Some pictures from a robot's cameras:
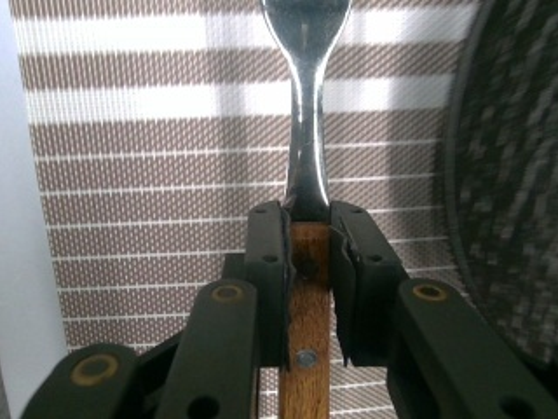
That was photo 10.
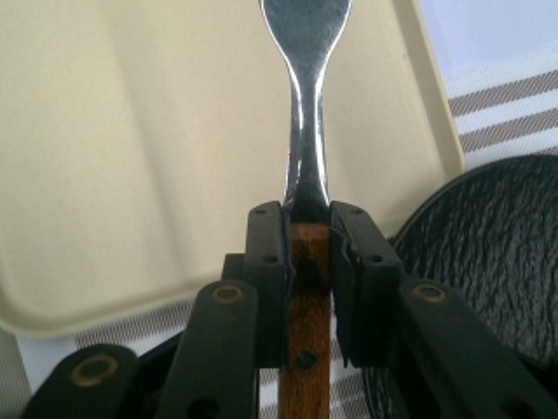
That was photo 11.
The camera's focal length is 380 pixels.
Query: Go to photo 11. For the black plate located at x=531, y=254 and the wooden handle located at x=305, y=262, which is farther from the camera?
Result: Comparing the wooden handle located at x=305, y=262 and the black plate located at x=531, y=254, the more distant object is the black plate.
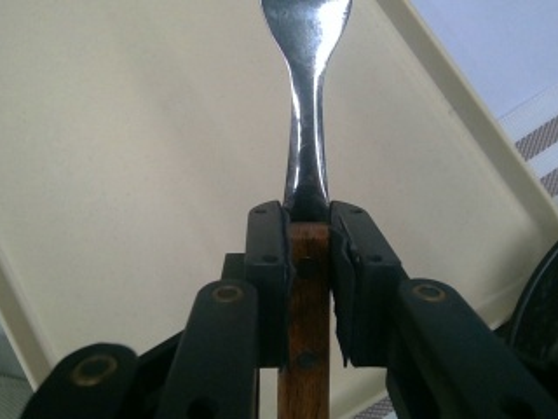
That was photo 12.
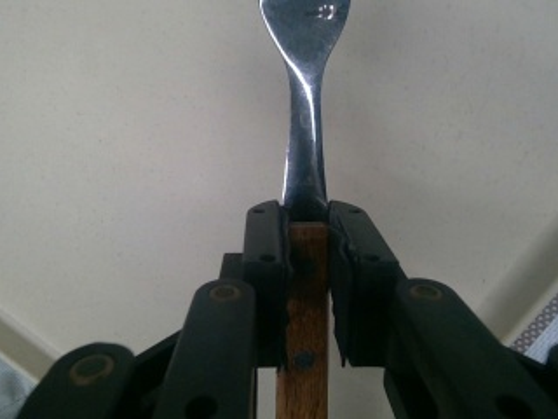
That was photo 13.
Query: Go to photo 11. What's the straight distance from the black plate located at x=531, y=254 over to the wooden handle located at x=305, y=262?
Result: Measured point to point, the black plate located at x=531, y=254 and the wooden handle located at x=305, y=262 are 187 millimeters apart.
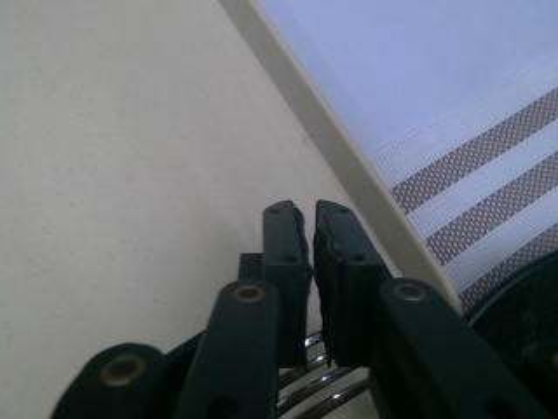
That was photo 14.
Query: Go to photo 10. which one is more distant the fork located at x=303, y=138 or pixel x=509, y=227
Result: From the camera's viewpoint, the farther of the fork located at x=303, y=138 and pixel x=509, y=227 is pixel x=509, y=227.
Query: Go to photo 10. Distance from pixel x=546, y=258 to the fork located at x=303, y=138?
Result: The real-world distance between the fork located at x=303, y=138 and pixel x=546, y=258 is approximately 113 millimeters.
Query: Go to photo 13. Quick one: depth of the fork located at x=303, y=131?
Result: From the lens, the fork located at x=303, y=131 is about 92 millimeters away.
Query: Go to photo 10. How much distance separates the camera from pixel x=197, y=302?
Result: From where the picture was taken, pixel x=197, y=302 is about 67 millimeters away.
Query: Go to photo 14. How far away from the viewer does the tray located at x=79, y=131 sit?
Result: The tray located at x=79, y=131 is at a depth of 136 millimeters.
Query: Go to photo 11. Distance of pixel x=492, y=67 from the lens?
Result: Pixel x=492, y=67 lies at roughly 238 millimeters from the camera.
